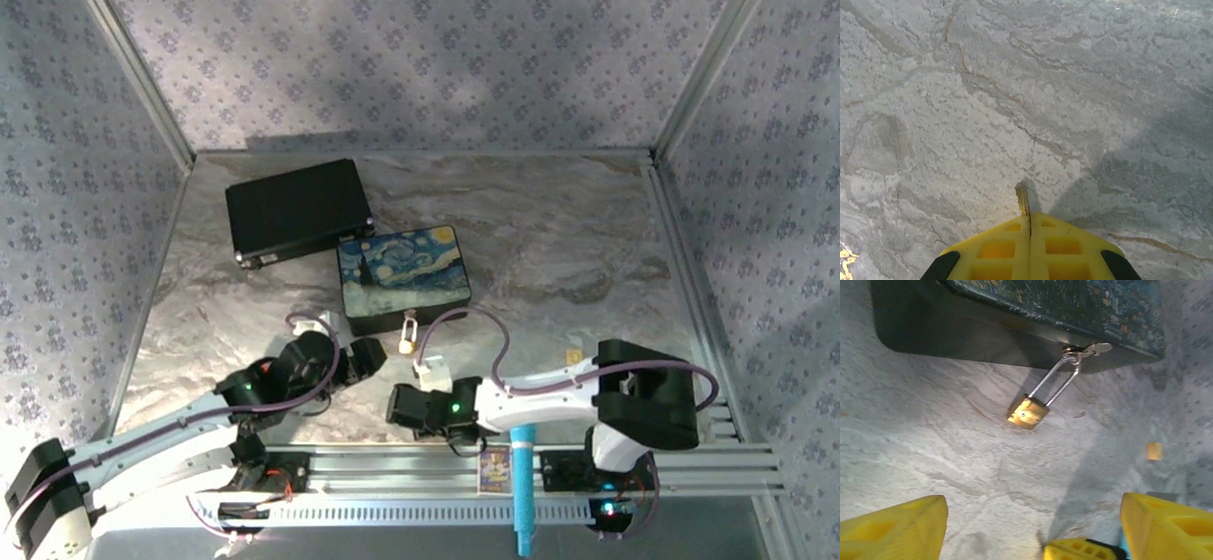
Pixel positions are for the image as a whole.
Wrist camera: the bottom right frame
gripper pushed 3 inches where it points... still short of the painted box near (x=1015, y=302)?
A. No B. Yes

A

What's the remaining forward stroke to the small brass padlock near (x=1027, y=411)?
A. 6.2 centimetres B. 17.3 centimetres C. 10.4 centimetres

C

